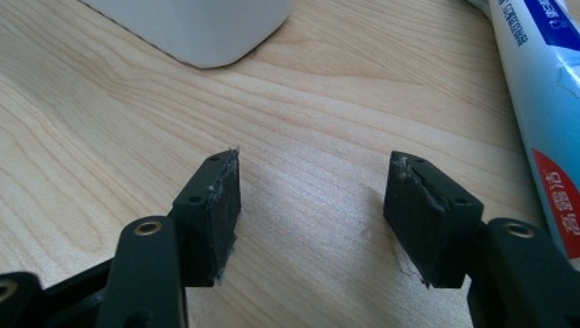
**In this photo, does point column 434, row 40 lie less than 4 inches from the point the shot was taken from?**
No.

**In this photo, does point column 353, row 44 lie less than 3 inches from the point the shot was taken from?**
No.

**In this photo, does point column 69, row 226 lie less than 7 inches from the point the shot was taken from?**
Yes.

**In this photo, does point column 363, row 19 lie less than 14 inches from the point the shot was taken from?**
Yes.

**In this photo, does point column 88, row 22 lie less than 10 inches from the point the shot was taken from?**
Yes.

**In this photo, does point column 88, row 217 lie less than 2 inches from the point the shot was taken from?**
No.

